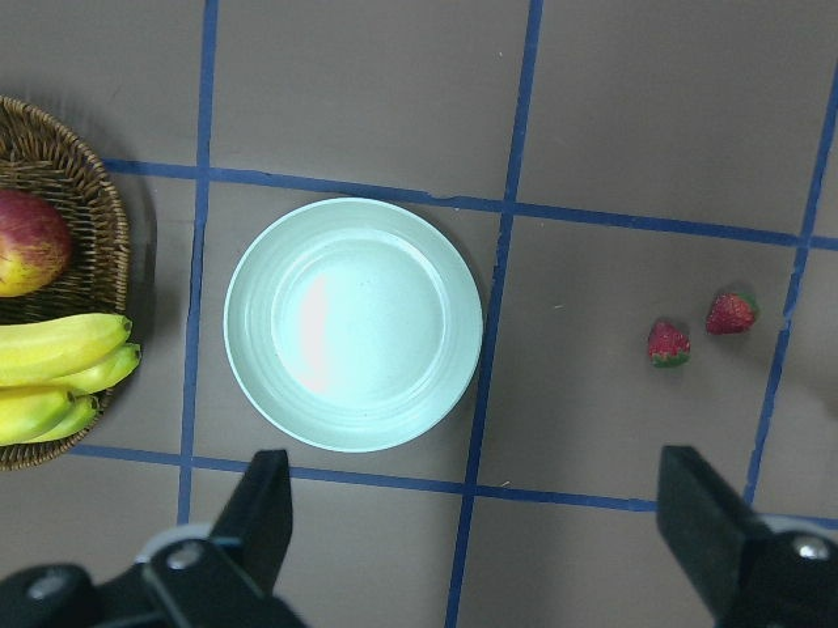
Cropping away the half of the image without the strawberry at [668, 343], which half would be kept, left or right?
right
In a left-to-right mirrored copy of this picture, which half holds the strawberry at [668, 343]: right or left?
left
